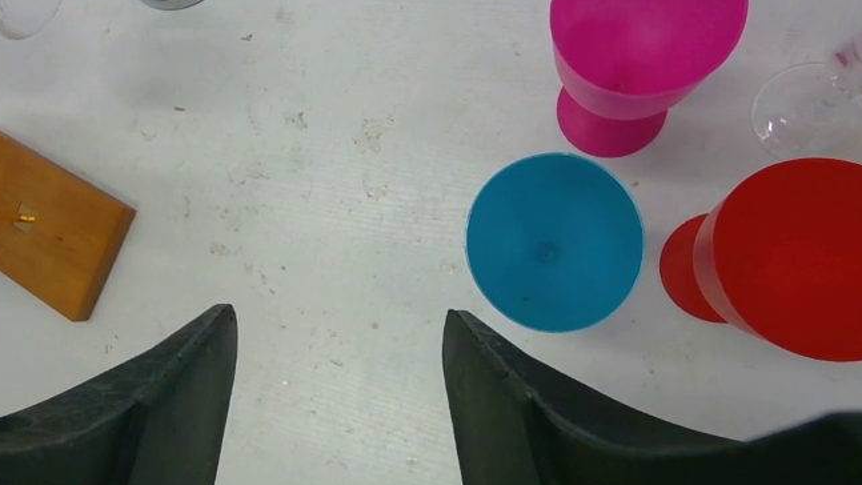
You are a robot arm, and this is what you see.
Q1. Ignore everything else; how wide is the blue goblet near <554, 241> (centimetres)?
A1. 8.0

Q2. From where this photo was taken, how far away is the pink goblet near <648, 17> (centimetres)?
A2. 27.0

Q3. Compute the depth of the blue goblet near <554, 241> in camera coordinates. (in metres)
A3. 0.286

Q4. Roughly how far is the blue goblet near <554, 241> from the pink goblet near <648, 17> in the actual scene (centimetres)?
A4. 11.3

